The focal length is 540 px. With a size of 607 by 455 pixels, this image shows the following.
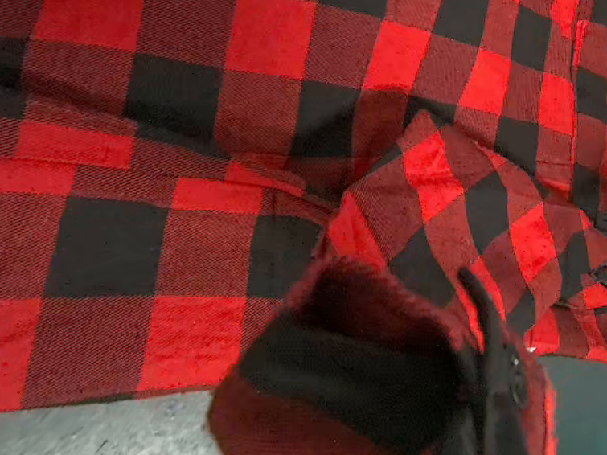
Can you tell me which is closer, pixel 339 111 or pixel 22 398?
pixel 22 398

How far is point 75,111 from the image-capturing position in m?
0.257

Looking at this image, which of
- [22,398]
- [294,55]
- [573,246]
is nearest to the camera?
[22,398]

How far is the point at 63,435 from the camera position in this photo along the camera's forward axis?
0.944 ft

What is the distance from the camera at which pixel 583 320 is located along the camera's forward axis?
39.7cm

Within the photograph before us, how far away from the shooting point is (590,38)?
387 millimetres

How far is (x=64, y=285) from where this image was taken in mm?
266

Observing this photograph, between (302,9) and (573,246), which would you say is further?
(573,246)

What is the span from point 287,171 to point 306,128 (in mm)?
24

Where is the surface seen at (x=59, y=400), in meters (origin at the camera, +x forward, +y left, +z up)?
(0.270, 0.090, -0.061)

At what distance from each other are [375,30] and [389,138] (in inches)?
2.37

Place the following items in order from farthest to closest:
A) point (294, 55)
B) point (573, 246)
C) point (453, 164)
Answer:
point (573, 246), point (453, 164), point (294, 55)

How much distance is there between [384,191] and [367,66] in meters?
0.068

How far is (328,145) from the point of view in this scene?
30.7 cm

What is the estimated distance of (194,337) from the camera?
0.928 feet

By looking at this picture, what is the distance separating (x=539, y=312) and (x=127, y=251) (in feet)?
0.824

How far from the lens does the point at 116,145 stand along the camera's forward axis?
265mm

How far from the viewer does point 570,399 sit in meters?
0.425

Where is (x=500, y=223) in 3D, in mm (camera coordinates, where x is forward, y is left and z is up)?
(337, -126, 1)

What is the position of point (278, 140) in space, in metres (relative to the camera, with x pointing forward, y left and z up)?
(0.296, 0.011, 0.043)

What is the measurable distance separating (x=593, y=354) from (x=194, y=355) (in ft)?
0.948

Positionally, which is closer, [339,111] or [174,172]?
[174,172]

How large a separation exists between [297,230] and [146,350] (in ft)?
0.261
